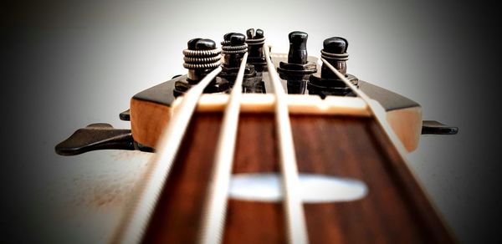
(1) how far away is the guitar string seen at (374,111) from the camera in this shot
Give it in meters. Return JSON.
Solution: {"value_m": 0.078}
